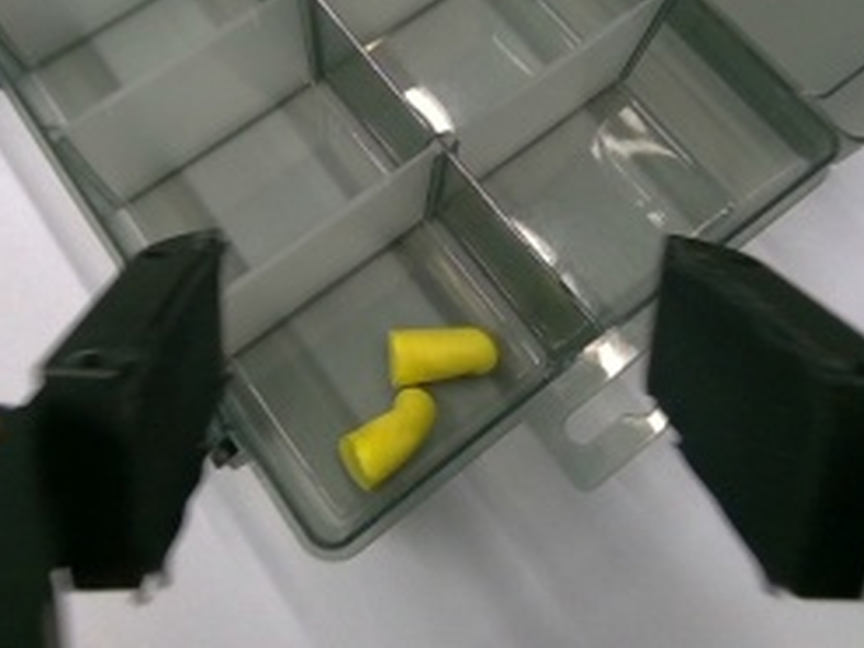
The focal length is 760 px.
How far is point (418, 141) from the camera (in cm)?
16.7
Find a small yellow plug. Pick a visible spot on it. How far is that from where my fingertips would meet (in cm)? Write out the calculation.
Where the fingertips would meet: pixel (422, 271), depth: about 11.2 cm
Small yellow plug: pixel (376, 446), depth: about 16.0 cm
Forward = object depth - fingertip depth = 16.0 - 11.2 = 4.8 cm
Right of the fingertips: about -0.6 cm
Down from the fingertips: about 4.0 cm
Distance = sqrt(forward^2 + right^2 + down^2) = sqrt(4.8^2 + (-0.6)^2 + 4.0^2) = 6.3 cm
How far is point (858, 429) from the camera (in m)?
0.07
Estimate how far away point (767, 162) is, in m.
0.19
